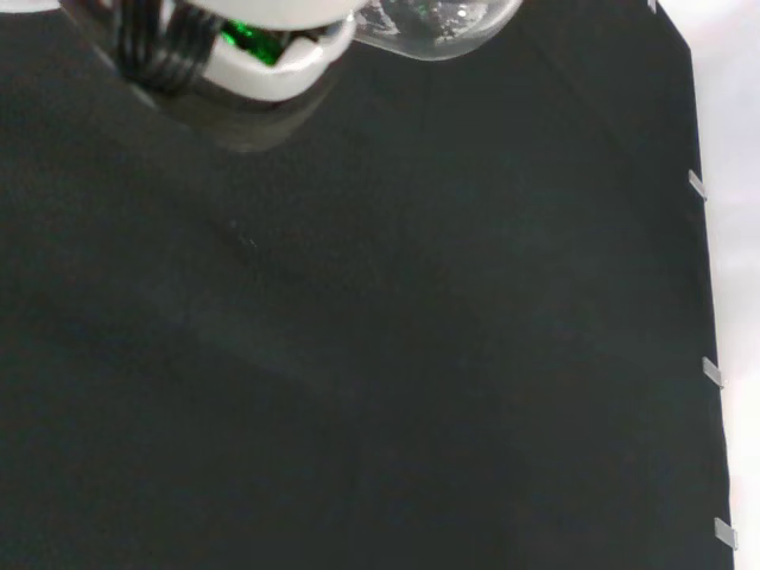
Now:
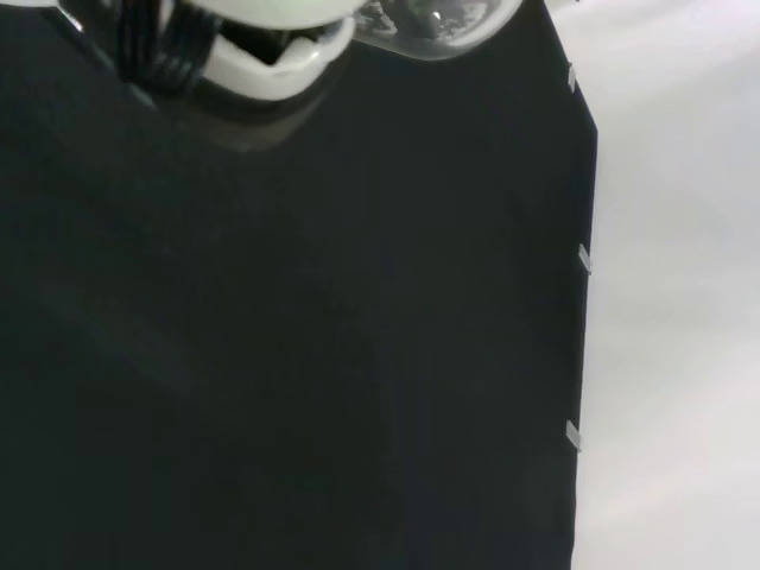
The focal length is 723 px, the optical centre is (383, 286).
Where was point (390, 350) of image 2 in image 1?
[495, 309]
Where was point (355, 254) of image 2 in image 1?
[443, 219]
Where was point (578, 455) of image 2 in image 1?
[721, 391]
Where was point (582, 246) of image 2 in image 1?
[692, 172]
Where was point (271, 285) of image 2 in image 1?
[362, 262]
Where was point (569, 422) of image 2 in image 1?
[705, 358]
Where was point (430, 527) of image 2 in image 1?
[567, 481]
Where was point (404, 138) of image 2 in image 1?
[476, 93]
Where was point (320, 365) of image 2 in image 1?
[424, 333]
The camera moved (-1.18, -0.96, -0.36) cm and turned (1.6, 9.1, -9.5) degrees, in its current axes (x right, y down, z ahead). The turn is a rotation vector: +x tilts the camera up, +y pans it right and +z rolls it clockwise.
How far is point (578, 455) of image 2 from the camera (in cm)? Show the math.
Same point in image 1: (721, 391)
Lens distortion: small
Corrected for the turn = (721, 391) rotated by (-1.6, -9.1, 9.5) degrees = (570, 448)
Parallax in x = 570 - 578 = -8 px, too small to triangulate
Estimated depth ≈ 82.9 cm
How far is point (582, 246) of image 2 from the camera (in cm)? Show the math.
Same point in image 1: (692, 172)
Lens distortion: small
Corrected for the turn = (692, 172) rotated by (-1.6, -9.1, 9.5) degrees = (575, 238)
Parallax in y = 238 - 246 = -8 px, too small to triangulate
Estimated depth ≈ 95.5 cm
